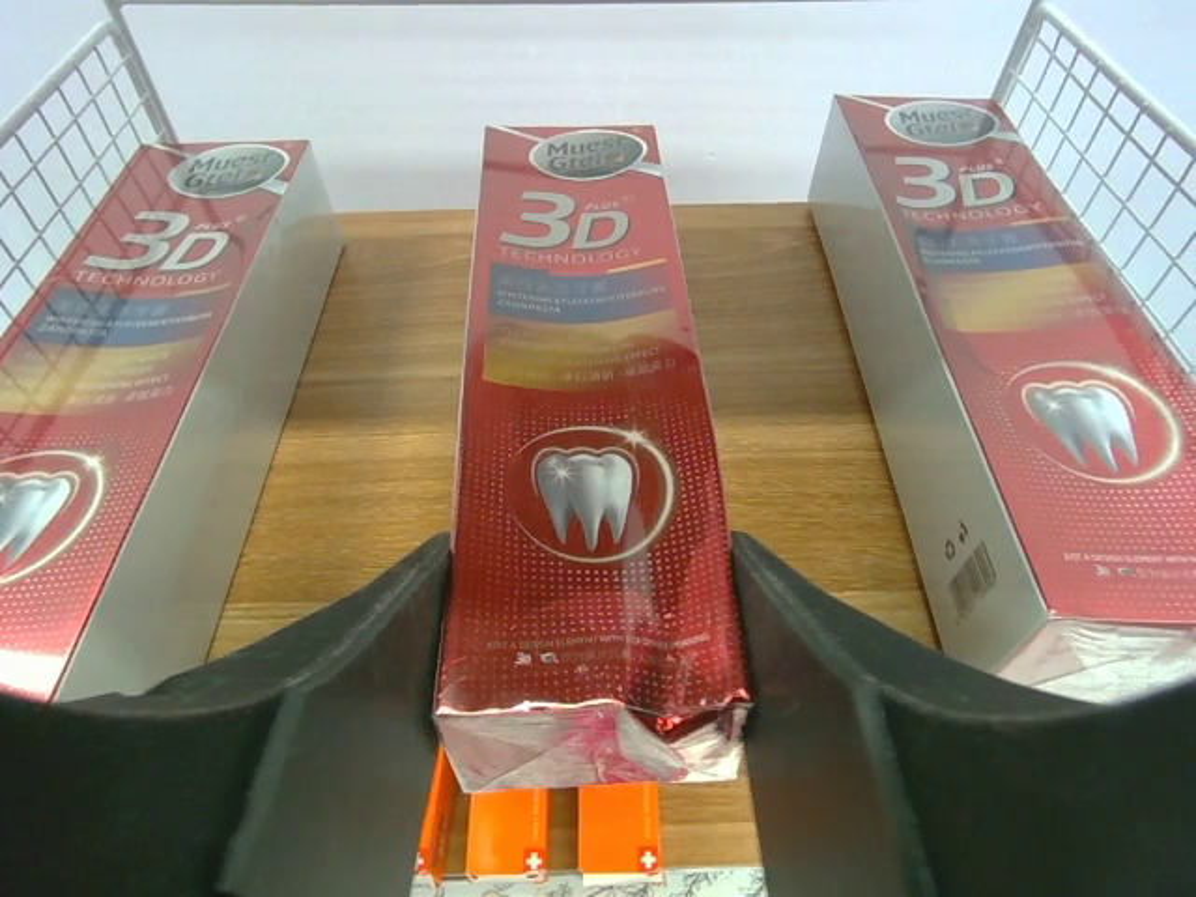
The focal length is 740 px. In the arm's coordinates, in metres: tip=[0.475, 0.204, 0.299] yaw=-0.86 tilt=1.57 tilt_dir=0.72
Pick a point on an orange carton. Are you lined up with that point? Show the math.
Orange carton: at (617, 813)
Spot straight below the gripper: (591, 551)
Error right in the picture ≈ 0.008 m
Error up in the picture ≈ 0.009 m, after correcting for the viewing angle (in raw pixels, the point is below the landing spot)
Picture right, in the arm's axes = (cos(yaw), sin(yaw)) = (cos(-0.86), sin(-0.86)) = (0.652, -0.758)
Picture up, in the arm's axes = (-sin(yaw), cos(yaw)) = (0.758, 0.652)
Move = error right × picture right + error up × picture up = 0.008 × (0.652, -0.758) + 0.009 × (0.758, 0.652) = (0.012, 0.000) m
New position = tip + move = (0.475, 0.204) + (0.012, 0.000) = (0.487, 0.204) m
Distance to move = √(0.012² + 0.000²) = 0.012 m
Lined up (within 0.02 m)? 0.012 < 0.02, so yes
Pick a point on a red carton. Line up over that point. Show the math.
Red carton: at (591, 664)
Spot straight below the gripper: (591, 551)
Error right in the picture ≈ 0.001 m
Error up in the picture ≈ -0.031 m
Picture right, in the arm's axes = (cos(yaw), sin(yaw)) = (cos(-0.86), sin(-0.86)) = (0.652, -0.758)
Picture up, in the arm's axes = (-sin(yaw), cos(yaw)) = (0.758, 0.652)
Move = error right × picture right + error up × picture up = 0.001 × (0.652, -0.758) + (-0.031) × (0.758, 0.652) = (-0.023, -0.021) m
New position = tip + move = (0.475, 0.204) + (-0.023, -0.021) = (0.452, 0.183) m
Distance to move = √((-0.023)² + (-0.021)²) = 0.031 m
Lined up before moving (within 0.02 m)? 0.031 ≥ 0.02, so no
